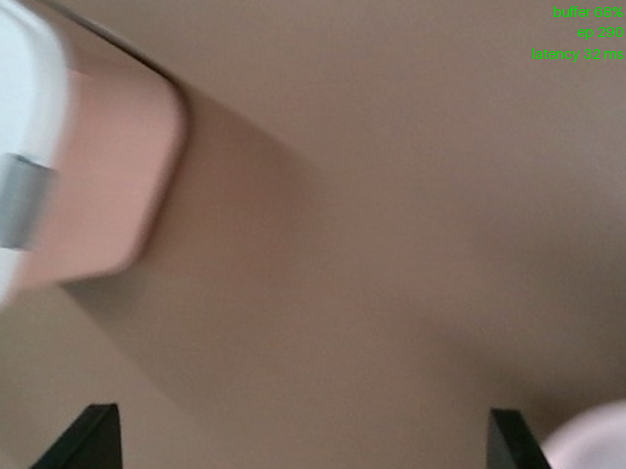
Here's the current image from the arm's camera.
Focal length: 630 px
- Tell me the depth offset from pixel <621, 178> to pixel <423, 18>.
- 0.067 m
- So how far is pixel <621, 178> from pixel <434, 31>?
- 0.158 m
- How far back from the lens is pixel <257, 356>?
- 0.513 m
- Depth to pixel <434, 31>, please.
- 0.417 m
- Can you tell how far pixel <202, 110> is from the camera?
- 0.540 m
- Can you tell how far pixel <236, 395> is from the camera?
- 0.528 m
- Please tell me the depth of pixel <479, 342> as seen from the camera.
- 0.409 m
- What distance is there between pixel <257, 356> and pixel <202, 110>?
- 0.214 m
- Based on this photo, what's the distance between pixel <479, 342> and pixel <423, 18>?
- 0.224 m
